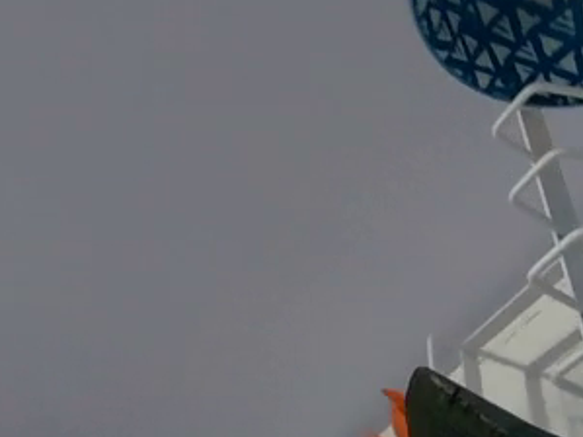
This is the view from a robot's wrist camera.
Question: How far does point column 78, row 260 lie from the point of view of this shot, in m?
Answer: roughly 0.713m

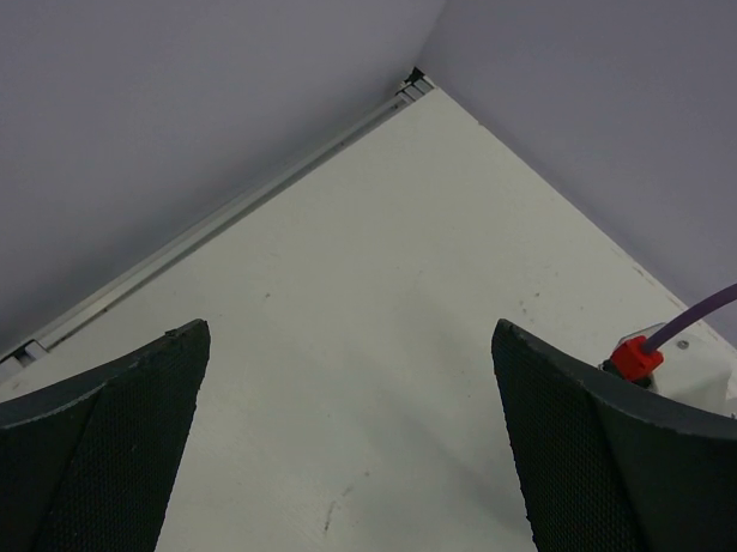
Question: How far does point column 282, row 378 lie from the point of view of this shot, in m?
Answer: roughly 0.429m

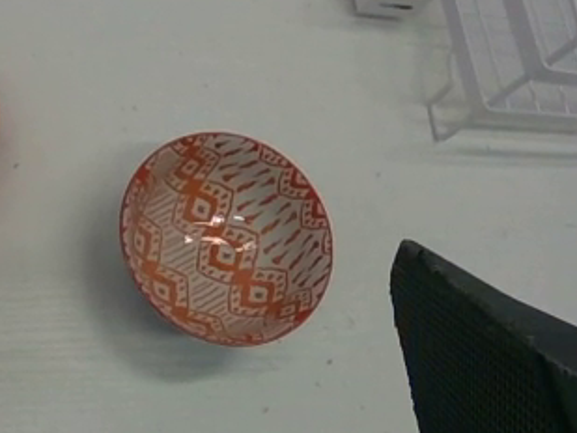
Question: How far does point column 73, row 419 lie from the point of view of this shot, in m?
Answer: roughly 0.367m

